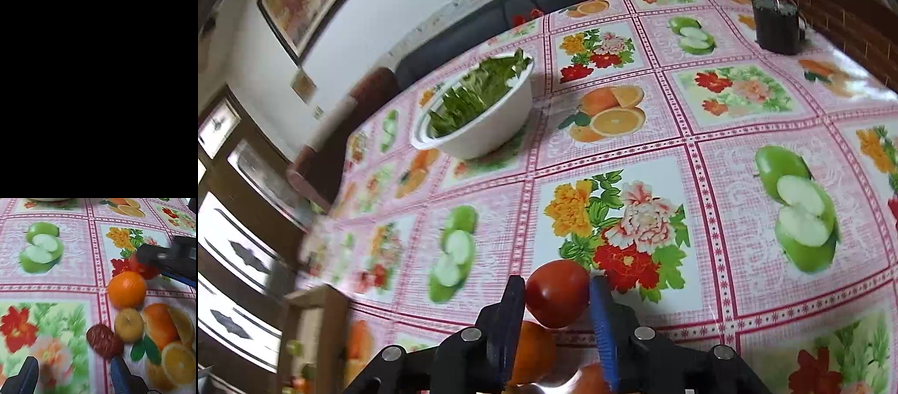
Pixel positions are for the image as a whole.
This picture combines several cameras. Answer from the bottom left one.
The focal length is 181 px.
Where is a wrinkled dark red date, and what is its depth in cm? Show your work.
Location: (103, 341)
Opposite edges: (95, 352), (114, 332)
Span in pixels = sqrt((114 - 95)^2 + (352 - 332)^2) = 28 px
Real span ≈ 2.1 cm
Distance from the camera = focal length * real span / span in pixels = 181 * 2.1 / 28 = 13.6 cm
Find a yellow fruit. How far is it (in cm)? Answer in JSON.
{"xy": [129, 325], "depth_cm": 14.0}
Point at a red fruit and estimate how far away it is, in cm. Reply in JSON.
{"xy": [148, 271], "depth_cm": 15.7}
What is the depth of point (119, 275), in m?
0.150
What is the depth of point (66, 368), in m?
0.136
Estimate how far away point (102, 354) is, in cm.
13.9
